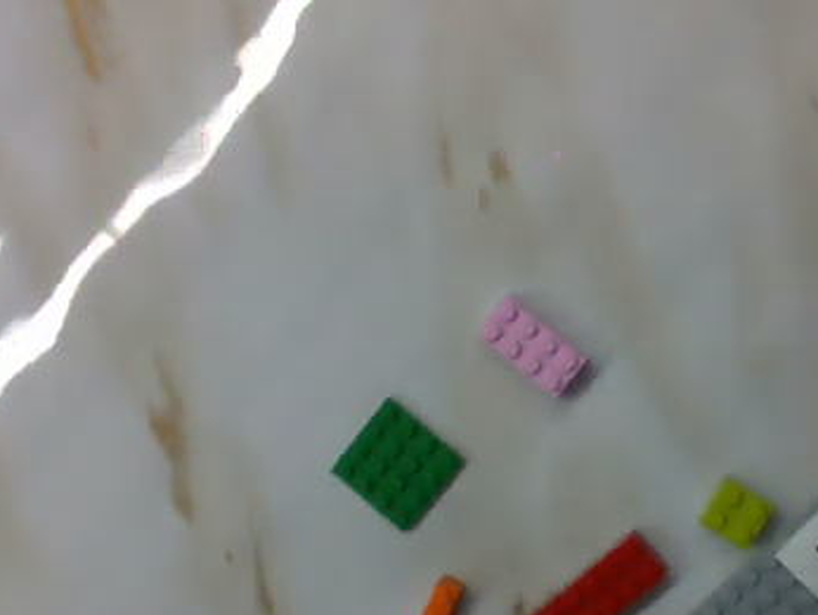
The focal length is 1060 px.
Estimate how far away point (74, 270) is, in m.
0.364
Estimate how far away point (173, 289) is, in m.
0.358
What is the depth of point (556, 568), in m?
0.341
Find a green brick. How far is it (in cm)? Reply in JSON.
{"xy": [400, 464], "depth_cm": 34.5}
